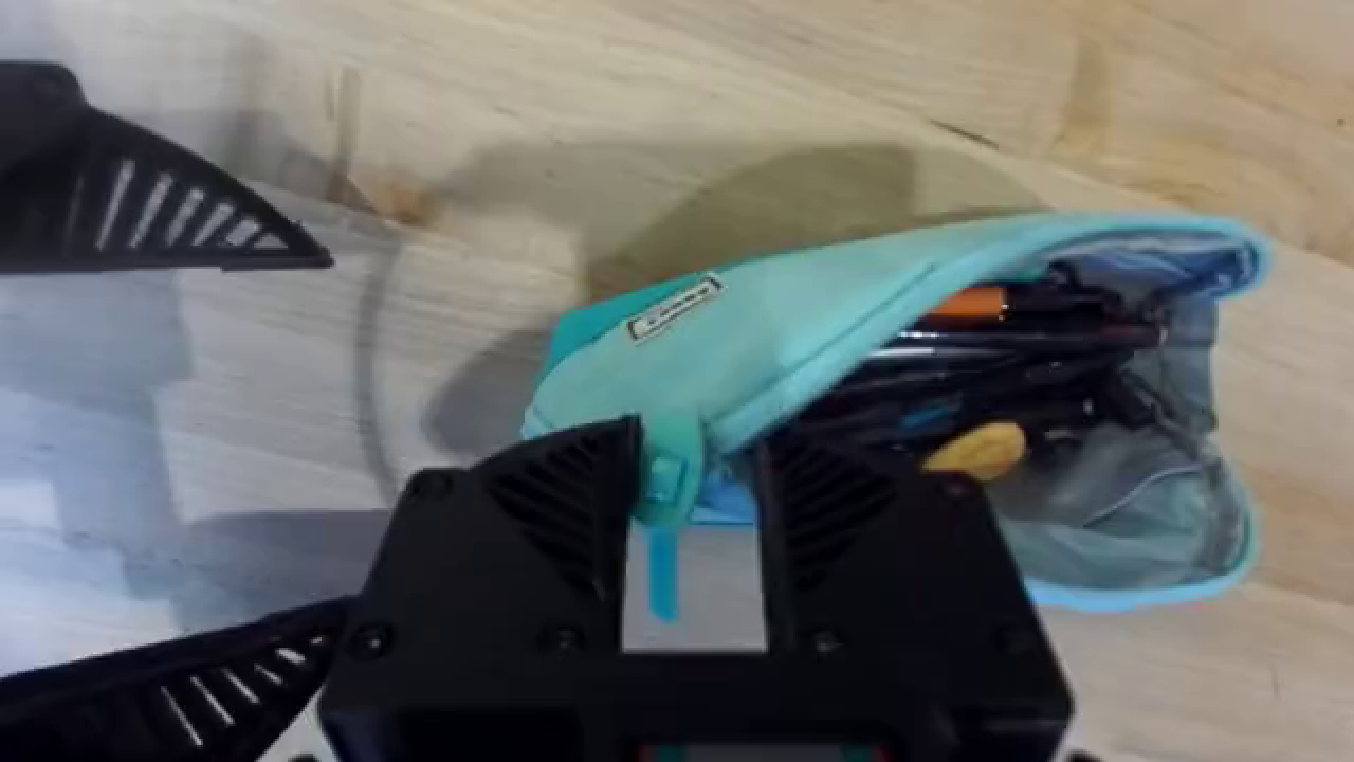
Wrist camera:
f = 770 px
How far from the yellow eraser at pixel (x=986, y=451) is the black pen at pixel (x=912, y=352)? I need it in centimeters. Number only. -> 5.0
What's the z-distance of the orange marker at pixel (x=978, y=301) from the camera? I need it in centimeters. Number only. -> 25.3
